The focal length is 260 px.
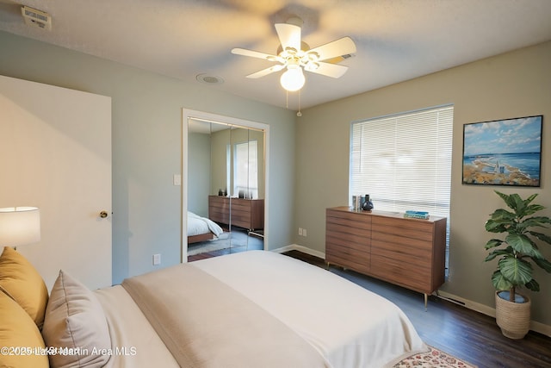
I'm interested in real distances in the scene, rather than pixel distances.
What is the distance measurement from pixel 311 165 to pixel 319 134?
1.70 ft

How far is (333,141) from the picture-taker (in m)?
4.04

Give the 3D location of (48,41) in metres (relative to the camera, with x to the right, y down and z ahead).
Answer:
(-2.07, -1.29, 2.37)

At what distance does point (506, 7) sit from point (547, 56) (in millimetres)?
903

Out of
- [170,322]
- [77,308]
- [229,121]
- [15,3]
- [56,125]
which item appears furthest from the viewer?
[229,121]

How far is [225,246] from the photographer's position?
12.8 ft

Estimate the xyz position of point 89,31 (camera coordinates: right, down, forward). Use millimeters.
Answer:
(-1553, -1275, 2176)

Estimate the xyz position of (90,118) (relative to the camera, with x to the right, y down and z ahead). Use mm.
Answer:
(-1741, -617, 2451)

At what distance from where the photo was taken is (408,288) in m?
2.84

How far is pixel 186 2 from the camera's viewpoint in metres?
1.79

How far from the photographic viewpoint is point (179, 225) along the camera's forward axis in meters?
3.31

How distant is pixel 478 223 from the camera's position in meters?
2.65

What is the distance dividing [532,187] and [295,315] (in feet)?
8.11

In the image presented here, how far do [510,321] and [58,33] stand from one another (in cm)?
451

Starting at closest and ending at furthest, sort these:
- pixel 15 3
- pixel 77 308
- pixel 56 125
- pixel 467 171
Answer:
1. pixel 77 308
2. pixel 15 3
3. pixel 56 125
4. pixel 467 171

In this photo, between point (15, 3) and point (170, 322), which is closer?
point (170, 322)

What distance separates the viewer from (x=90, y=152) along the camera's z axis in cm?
245

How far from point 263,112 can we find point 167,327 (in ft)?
11.3

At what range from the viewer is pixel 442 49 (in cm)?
238

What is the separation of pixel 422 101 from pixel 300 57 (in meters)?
1.88

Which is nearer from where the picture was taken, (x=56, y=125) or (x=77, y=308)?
(x=77, y=308)

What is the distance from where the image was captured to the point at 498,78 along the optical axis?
2512mm

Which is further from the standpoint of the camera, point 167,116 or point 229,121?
point 229,121
